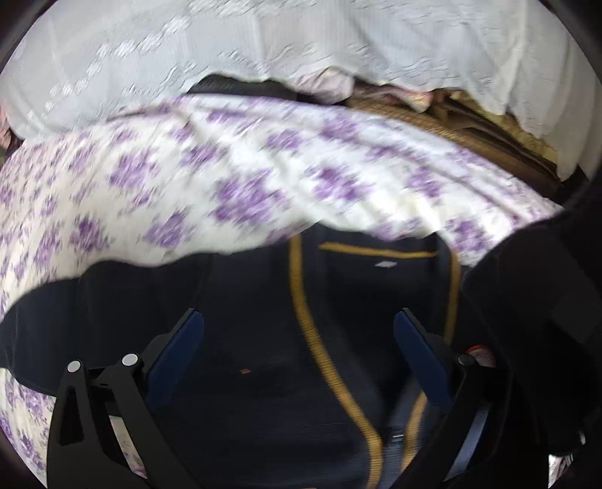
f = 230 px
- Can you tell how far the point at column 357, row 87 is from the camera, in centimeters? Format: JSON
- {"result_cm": 33.7}
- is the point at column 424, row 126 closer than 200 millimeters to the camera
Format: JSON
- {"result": false}
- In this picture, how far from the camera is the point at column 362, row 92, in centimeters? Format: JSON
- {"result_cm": 34.2}
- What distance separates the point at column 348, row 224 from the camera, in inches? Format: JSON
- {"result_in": 8.4}
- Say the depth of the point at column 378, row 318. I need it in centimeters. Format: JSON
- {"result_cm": 16.7}
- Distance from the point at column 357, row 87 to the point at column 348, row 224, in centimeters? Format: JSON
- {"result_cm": 29.9}
